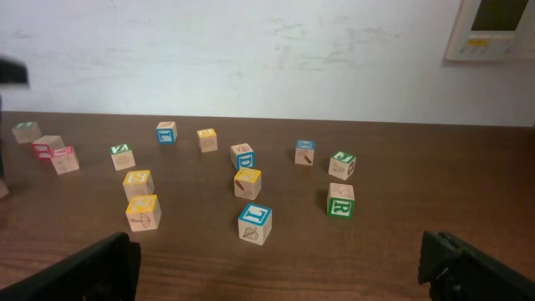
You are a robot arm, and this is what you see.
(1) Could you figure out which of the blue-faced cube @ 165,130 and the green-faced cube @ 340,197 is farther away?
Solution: the blue-faced cube
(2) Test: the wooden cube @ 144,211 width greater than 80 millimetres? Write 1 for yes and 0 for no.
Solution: 0
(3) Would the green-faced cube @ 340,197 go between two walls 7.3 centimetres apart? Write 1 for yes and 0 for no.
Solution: 1
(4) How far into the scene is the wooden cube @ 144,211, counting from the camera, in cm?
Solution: roughly 31.5 centimetres
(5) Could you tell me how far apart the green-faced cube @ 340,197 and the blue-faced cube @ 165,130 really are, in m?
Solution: roughly 0.343 metres
